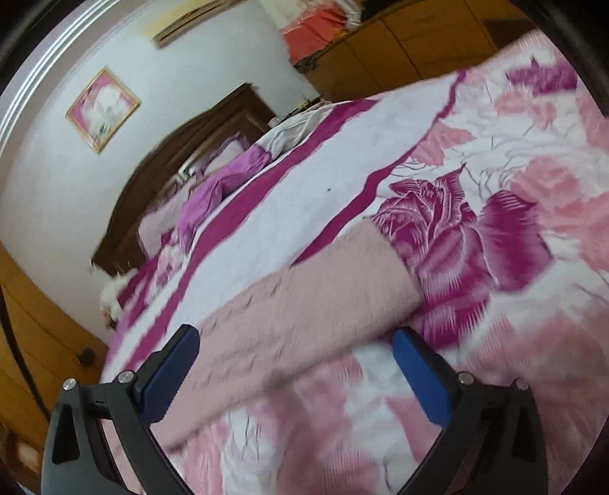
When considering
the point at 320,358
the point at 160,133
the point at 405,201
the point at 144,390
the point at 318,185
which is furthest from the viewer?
the point at 160,133

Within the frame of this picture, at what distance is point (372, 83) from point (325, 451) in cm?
171.9

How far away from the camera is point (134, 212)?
160.9 centimetres

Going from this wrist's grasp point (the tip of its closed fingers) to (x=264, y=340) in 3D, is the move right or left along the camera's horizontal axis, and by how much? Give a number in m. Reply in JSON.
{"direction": "left", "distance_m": 0.022}

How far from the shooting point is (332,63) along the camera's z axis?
1.216m

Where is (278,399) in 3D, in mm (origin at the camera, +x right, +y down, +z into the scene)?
(-10, 82, 120)

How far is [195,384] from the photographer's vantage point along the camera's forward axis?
7.14 inches

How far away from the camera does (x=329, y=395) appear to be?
0.348ft

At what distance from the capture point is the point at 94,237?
5.167 ft

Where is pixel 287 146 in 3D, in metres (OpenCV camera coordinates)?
(-0.017, -0.287, 0.540)

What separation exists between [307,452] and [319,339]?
0.066 m

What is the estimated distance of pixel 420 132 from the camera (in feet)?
0.594

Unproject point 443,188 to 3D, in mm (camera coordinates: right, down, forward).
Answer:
(97, -47, 123)

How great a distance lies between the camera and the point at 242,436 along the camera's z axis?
11.5cm

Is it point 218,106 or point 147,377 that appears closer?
point 147,377

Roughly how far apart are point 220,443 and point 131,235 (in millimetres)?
2039

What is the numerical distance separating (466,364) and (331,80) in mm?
1996

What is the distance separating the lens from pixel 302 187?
0.282m

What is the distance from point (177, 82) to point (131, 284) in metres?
1.690

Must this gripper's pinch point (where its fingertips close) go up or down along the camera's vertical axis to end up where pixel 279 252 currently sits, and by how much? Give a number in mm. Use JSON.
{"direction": "up", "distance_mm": 44}

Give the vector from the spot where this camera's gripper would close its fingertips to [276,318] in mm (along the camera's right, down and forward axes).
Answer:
(-13, 4, 30)

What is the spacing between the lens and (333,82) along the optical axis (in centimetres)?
142.9

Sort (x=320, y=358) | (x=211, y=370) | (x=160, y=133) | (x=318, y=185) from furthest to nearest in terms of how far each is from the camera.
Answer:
(x=160, y=133), (x=318, y=185), (x=211, y=370), (x=320, y=358)

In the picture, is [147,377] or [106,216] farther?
[106,216]

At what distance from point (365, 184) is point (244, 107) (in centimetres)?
188.7

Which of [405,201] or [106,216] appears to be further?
[106,216]

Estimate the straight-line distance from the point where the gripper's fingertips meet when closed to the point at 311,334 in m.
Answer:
0.012
